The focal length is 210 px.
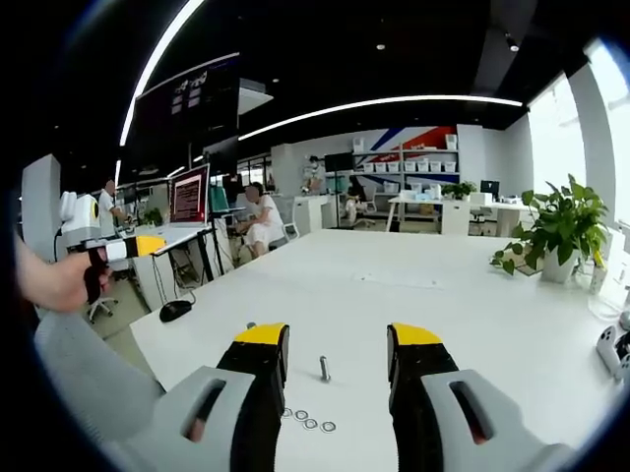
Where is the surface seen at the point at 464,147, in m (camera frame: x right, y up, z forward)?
(3.455, 2.284, 4.317)

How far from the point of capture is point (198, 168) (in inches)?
28.04

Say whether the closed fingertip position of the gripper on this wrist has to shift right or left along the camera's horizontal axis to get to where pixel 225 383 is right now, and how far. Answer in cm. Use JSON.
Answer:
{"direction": "left", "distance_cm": 4.8}

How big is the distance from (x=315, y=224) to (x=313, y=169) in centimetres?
261.6

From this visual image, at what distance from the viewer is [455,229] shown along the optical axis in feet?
8.665

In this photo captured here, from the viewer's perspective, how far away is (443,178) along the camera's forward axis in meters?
4.784

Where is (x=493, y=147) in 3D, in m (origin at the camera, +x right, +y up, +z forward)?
(4.271, 2.306, 3.914)

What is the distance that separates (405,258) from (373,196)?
4713 millimetres

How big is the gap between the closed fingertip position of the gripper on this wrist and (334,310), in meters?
0.385

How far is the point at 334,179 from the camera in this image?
4.438 m

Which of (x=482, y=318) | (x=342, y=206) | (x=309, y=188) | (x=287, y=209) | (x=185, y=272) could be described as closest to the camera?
(x=482, y=318)

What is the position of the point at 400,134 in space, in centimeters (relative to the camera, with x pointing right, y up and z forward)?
(192.5, 284.0, 522.1)

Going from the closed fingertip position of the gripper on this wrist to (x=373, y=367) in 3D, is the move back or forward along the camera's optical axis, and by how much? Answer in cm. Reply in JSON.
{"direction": "forward", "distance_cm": 17.3}

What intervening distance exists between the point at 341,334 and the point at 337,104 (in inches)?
186.16

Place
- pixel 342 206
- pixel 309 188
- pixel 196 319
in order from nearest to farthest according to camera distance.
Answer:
pixel 196 319 < pixel 342 206 < pixel 309 188

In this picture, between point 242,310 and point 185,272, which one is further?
point 185,272

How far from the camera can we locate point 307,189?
5.574 metres

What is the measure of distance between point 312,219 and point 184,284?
101.06 inches

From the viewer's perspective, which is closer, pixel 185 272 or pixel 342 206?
pixel 185 272

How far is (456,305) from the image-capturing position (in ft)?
1.429

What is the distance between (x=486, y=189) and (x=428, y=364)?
388.3 centimetres

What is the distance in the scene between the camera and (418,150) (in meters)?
4.971

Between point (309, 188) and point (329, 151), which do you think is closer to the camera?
point (309, 188)

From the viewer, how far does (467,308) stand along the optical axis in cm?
41.3

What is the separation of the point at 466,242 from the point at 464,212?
6.868ft

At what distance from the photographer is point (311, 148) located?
626.6 cm

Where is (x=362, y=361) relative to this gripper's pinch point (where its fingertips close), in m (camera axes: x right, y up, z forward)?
(0.043, -0.173, 0.190)
